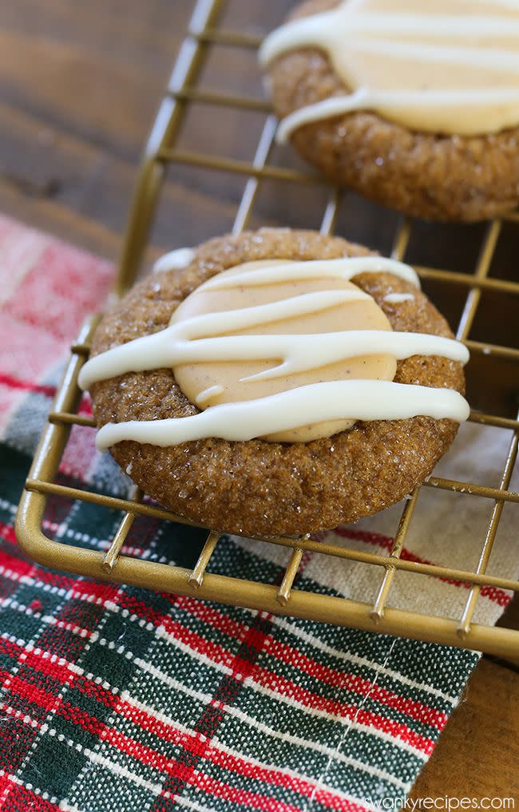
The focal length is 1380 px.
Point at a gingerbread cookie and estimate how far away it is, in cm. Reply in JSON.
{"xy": [278, 382], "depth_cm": 24.7}
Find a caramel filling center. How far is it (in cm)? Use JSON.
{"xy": [306, 323], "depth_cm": 25.3}
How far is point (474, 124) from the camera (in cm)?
27.8
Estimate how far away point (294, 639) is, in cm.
25.6
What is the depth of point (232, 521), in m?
0.24
